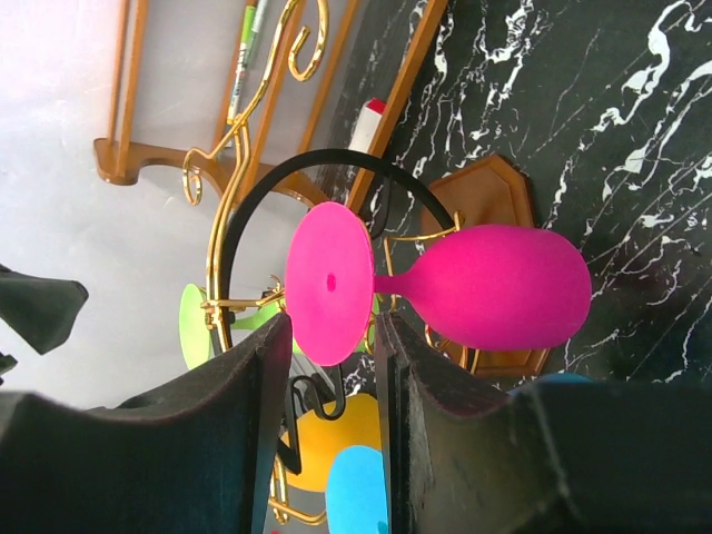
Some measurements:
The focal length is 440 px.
Give the depth of the point at column 486, row 193 relative to the camera.
=> 0.432 m
What distance separates the point at column 80, row 366 from the point at column 263, row 407?
=> 0.778 m
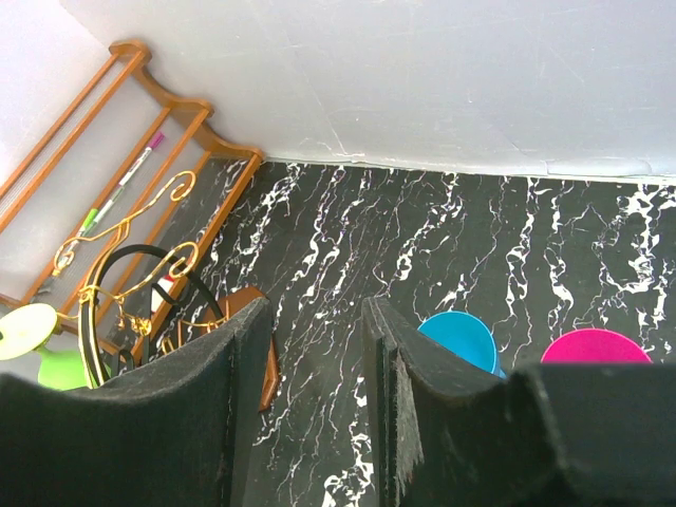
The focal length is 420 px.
Give the depth of the point at column 473, row 209 relative to the camera.
=> 0.631 m
What distance separates the point at column 473, row 209 from the point at column 589, row 205?
=> 0.154 m
